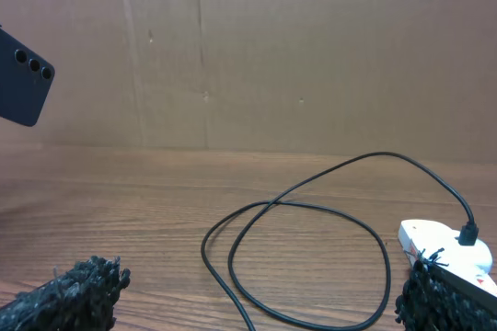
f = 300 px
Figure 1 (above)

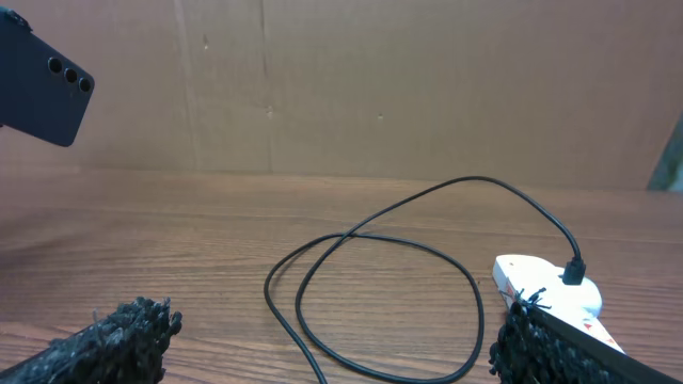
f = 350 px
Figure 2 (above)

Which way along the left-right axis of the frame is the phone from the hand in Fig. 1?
Left.
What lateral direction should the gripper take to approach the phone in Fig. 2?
Left.
